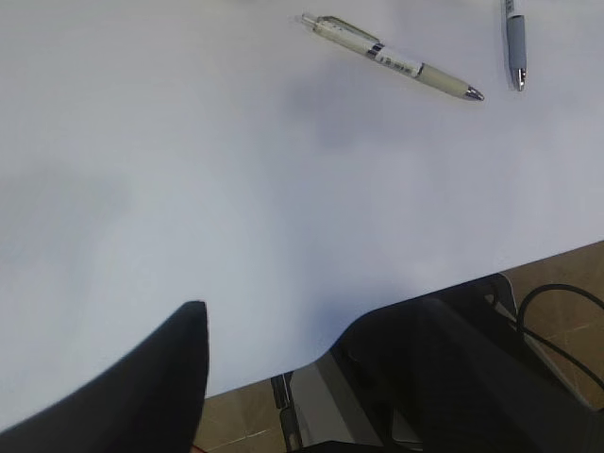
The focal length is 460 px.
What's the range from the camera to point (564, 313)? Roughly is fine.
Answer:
51 inches
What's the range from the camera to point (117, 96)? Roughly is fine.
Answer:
13 inches
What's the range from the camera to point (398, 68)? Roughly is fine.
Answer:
14 inches
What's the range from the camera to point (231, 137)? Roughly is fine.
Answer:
13 inches
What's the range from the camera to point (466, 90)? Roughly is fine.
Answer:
14 inches
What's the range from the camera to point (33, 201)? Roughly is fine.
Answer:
13 inches
